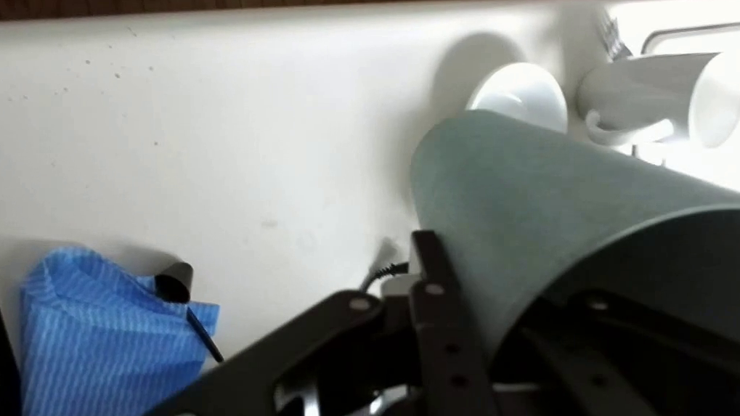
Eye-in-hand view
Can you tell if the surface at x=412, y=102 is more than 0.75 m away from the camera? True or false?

False.

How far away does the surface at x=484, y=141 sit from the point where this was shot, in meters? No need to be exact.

0.18 m.

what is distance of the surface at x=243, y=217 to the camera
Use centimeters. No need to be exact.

Estimated at 48 cm.

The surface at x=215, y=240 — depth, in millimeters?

472 mm from the camera.

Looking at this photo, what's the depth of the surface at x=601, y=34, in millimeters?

Roughly 639 mm.

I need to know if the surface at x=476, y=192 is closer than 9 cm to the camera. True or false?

False.

